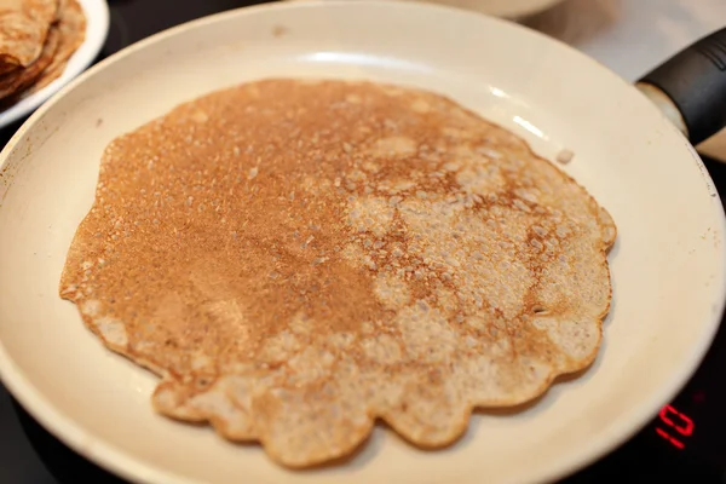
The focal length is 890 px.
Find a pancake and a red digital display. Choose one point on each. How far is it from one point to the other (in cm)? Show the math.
Pancake: at (336, 263), depth ~ 34.7 cm
Red digital display: at (674, 426), depth ~ 33.4 cm
Difference in the image plane ~ 14.1 cm
Depth difference = 34.7 - 33.4 = 1.3 cm
Total distance = sqrt(difference in the image plane**2 + depth difference**2) = sqrt(14.1**2 + 1.3**2) = 14.2 cm
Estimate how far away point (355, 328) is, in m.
0.33
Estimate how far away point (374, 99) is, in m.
0.42
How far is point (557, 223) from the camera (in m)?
0.37
